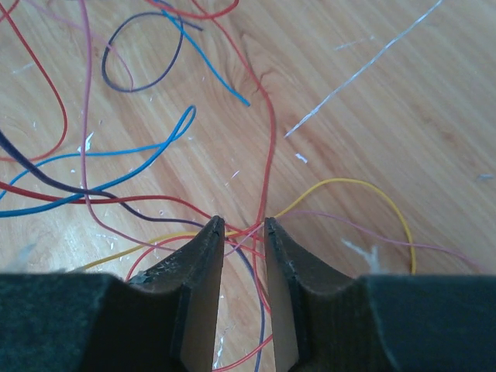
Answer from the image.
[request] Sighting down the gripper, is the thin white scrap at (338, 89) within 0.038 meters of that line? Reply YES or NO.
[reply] NO.
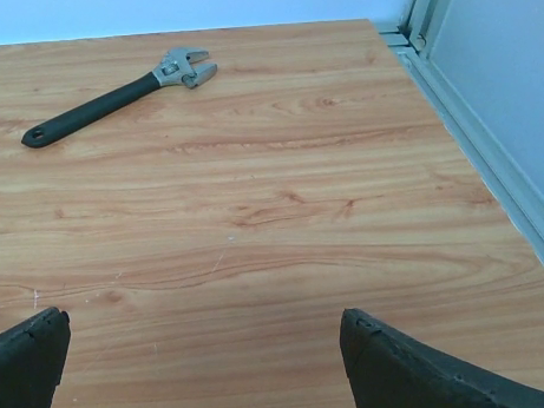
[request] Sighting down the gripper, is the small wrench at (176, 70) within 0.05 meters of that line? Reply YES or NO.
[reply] NO.
